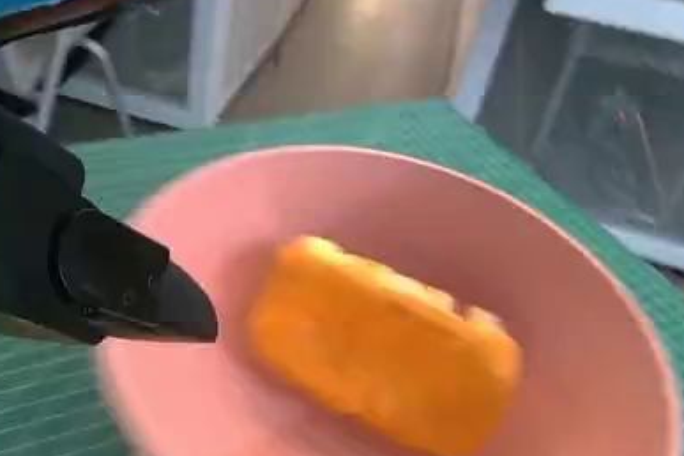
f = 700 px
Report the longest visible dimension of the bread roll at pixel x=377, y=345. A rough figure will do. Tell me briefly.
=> around 0.10 m
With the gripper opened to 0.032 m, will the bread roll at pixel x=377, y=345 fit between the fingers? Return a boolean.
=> false
